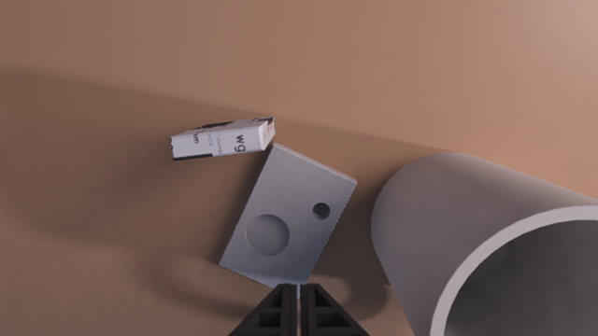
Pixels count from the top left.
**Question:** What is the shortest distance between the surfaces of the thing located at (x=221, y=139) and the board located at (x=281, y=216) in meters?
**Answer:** 0.004

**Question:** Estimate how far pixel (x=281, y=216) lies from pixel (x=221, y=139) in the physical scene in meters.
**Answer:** 0.068

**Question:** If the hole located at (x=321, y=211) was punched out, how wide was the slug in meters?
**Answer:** 0.009

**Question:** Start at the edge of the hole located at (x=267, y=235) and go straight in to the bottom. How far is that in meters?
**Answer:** 0.003

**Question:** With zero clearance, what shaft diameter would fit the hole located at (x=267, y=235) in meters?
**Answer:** 0.023

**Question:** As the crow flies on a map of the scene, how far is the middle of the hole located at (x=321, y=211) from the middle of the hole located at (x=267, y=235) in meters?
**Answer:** 0.030

